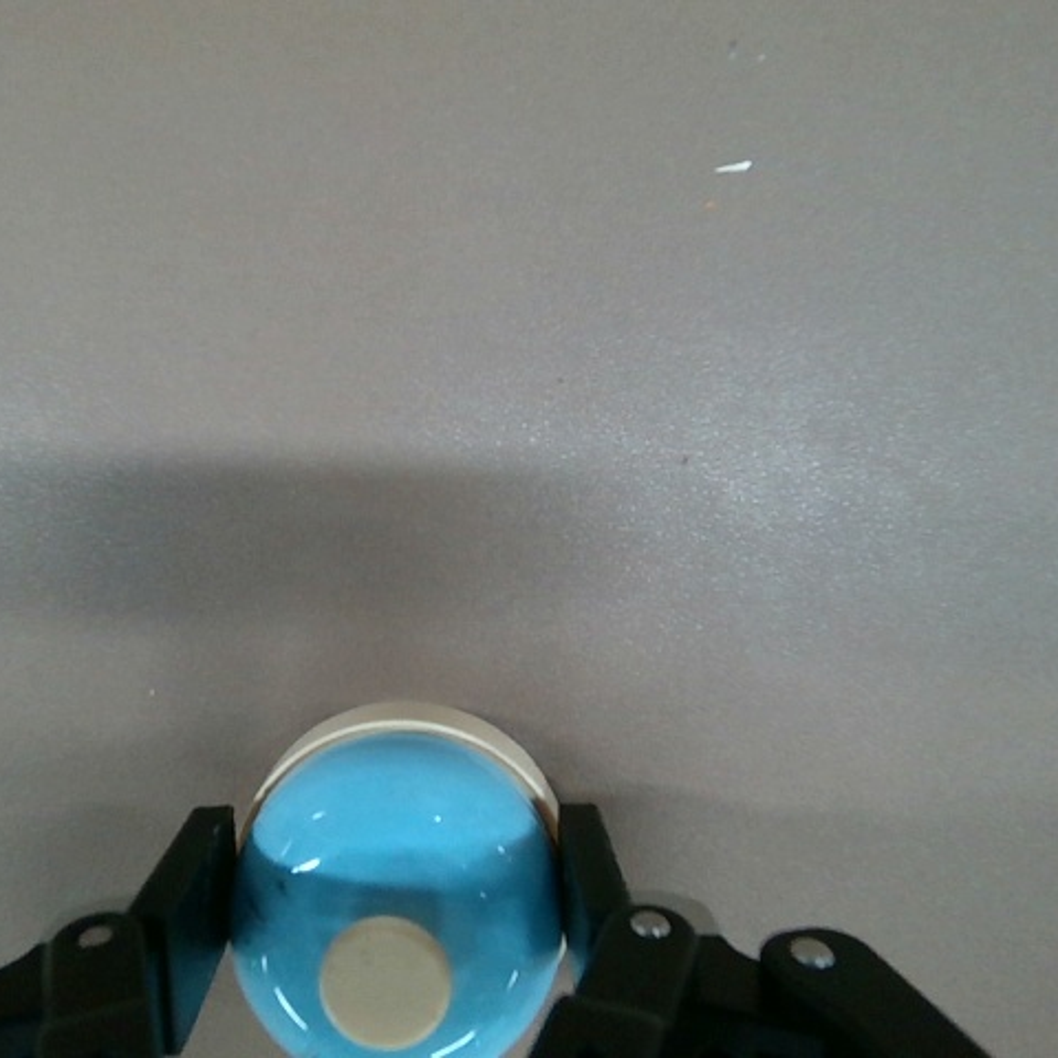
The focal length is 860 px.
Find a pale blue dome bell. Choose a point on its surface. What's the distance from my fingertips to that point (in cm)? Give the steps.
Where the fingertips would meet: at (394, 843), depth ~ 16.4 cm
Pale blue dome bell: at (397, 924), depth ~ 12.3 cm
Forward = object depth - fingertip depth = 12.3 - 16.4 = -4.1 cm
Right of the fingertips ~ 0.3 cm
Down from the fingertips ~ -0.3 cm
Straight-line distance = sqrt(forward**2 + right**2 + down**2) = sqrt((-4.1)**2 + 0.3**2 + (-0.3)**2) = 4.1 cm
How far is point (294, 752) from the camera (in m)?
0.149
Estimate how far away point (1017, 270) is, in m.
0.155
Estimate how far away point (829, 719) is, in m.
0.159
